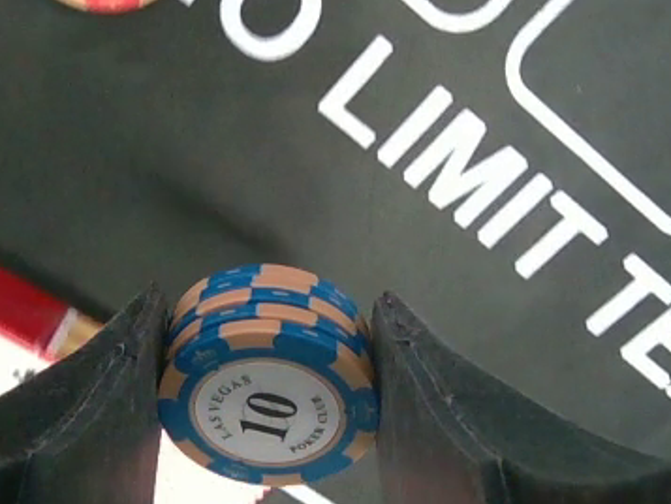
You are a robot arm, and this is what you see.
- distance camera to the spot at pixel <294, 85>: 168 mm.
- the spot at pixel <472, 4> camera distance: 161 mm.
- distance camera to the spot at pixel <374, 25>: 162 mm.
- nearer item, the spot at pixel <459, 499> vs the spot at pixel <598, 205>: The spot at pixel <459, 499>.
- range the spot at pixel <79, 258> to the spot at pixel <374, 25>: 94 mm.
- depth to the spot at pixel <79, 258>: 187 mm.
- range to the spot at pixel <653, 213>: 186 mm.
